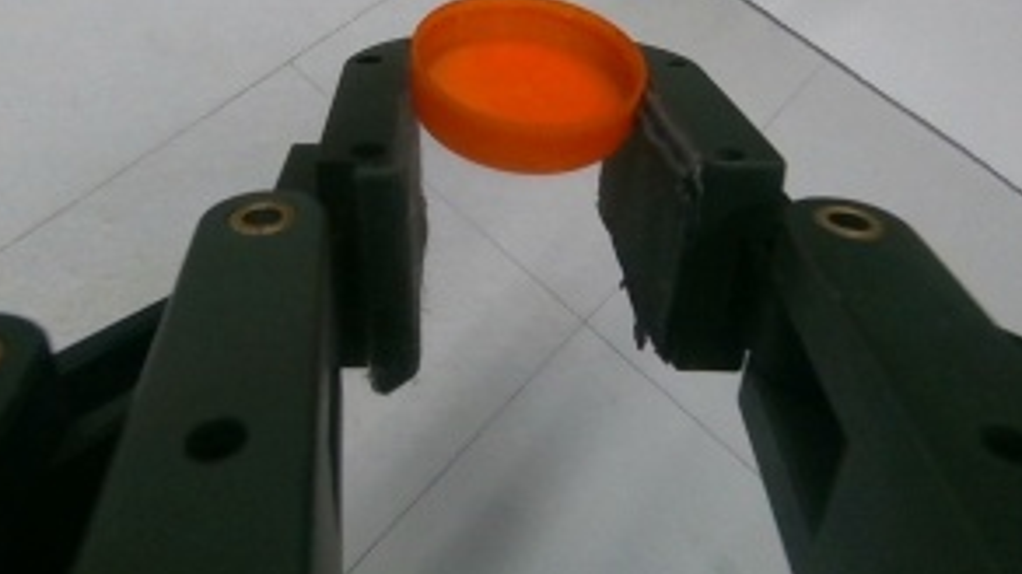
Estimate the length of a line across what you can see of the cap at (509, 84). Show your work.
True size ≈ 3.2 cm
Edge pixels: (414, 84), (645, 84)
Apparent size = 645 - 414 = 231 px
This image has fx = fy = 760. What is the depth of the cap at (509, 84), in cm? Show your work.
Distance = focal length * true size / apparent size = 760 * 3.2 / 231 = 10.5 cm
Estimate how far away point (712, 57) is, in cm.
18.9
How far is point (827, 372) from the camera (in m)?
0.067
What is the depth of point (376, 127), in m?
0.089
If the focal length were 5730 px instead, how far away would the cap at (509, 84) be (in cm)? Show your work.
Distance = focal length * true size / apparent size = 5730 * 3.2 / 231 = 79.4 cm
